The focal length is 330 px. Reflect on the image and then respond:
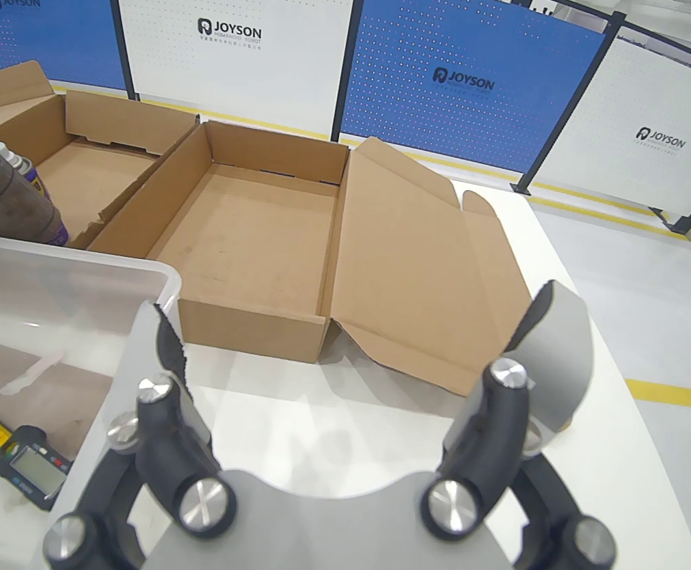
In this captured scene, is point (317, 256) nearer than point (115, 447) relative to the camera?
No

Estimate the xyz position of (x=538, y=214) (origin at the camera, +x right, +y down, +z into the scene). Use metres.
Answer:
(1.326, -0.482, 2.244)

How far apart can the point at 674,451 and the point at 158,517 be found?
1.74 m

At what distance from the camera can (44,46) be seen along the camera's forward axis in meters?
2.02

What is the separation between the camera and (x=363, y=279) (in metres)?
0.31

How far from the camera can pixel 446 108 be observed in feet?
7.16

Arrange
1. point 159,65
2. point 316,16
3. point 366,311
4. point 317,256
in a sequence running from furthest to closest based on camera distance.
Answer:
point 159,65 > point 316,16 > point 317,256 > point 366,311

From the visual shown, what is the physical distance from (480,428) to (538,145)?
276.9 centimetres

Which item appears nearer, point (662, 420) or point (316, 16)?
point (662, 420)

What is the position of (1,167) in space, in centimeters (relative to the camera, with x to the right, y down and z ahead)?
(-25.1, -8.6, 21.4)

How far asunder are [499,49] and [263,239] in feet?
7.38

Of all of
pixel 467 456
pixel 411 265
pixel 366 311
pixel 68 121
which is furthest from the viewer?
pixel 68 121

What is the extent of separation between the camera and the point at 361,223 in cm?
36.2

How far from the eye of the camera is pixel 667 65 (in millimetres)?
1807

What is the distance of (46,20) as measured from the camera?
1.89 meters

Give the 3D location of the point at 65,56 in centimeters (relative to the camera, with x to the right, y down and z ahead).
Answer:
(-194.7, -159.9, 206.2)

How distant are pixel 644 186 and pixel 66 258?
332.7 cm

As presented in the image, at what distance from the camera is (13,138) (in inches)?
15.06

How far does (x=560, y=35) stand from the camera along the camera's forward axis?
1800 mm

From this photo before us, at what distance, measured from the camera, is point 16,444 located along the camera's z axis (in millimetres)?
201

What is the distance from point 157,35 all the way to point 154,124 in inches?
88.67

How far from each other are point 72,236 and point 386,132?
2.33 metres
